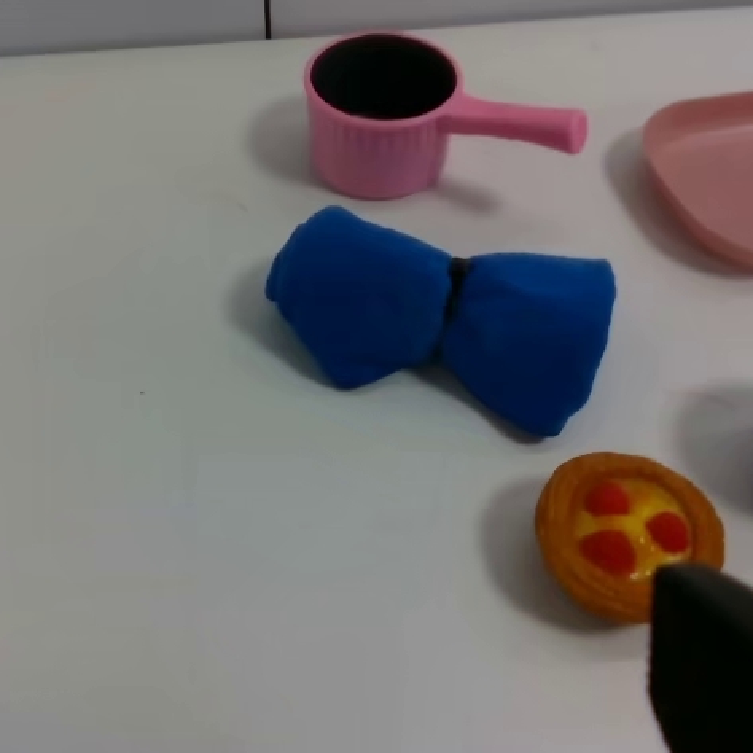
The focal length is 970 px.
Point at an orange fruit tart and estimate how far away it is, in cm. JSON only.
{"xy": [629, 534], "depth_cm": 38.7}
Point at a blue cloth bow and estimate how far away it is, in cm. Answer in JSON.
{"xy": [446, 316], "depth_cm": 45.8}
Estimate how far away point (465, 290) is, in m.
0.44
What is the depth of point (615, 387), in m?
0.48
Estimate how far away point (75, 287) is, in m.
0.54
